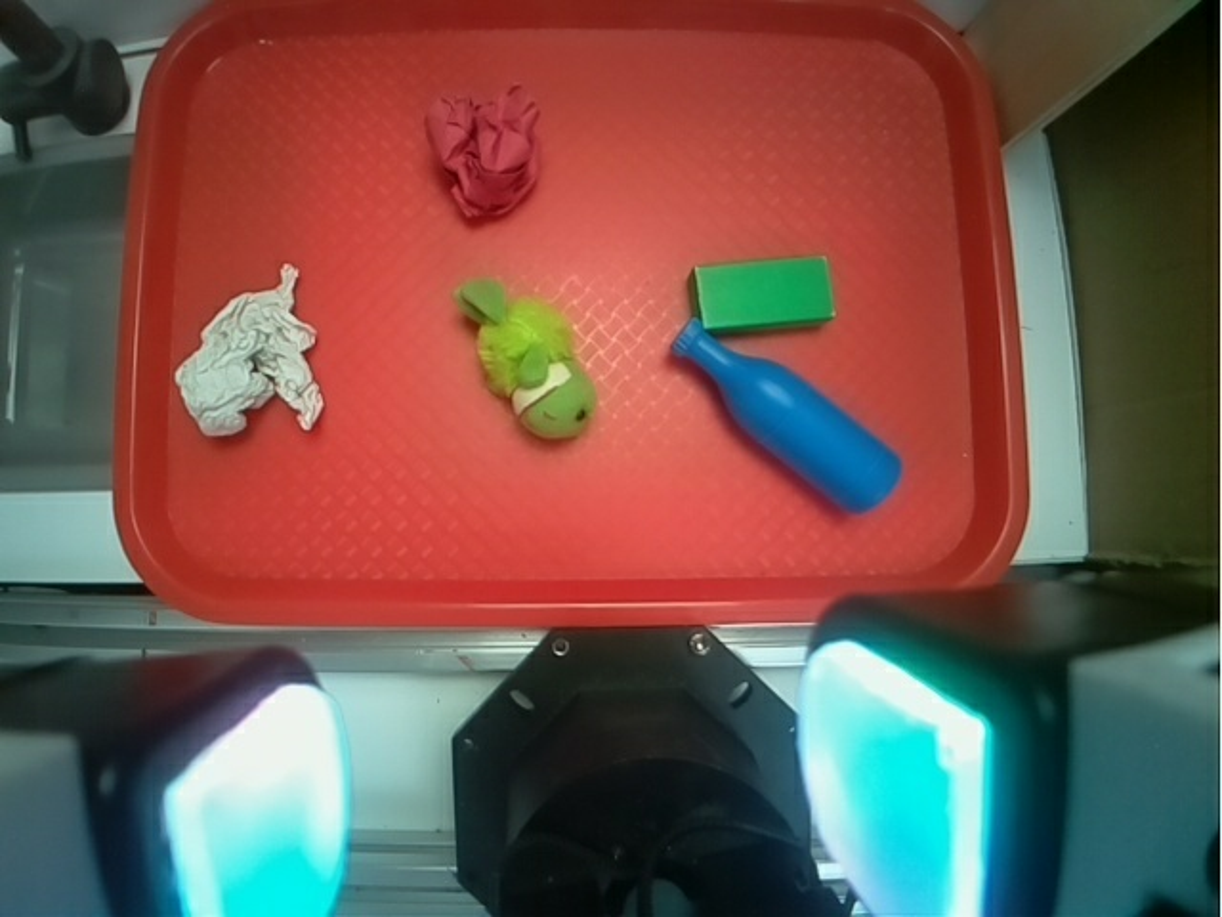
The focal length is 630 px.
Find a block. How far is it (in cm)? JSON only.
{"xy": [764, 295], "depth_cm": 27.2}
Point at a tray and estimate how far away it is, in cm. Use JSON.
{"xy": [573, 554], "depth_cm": 28.2}
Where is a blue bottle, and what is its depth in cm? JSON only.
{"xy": [787, 415], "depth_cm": 25.9}
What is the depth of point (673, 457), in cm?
28.5
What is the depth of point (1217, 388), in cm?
22.5
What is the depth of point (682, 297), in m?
0.288
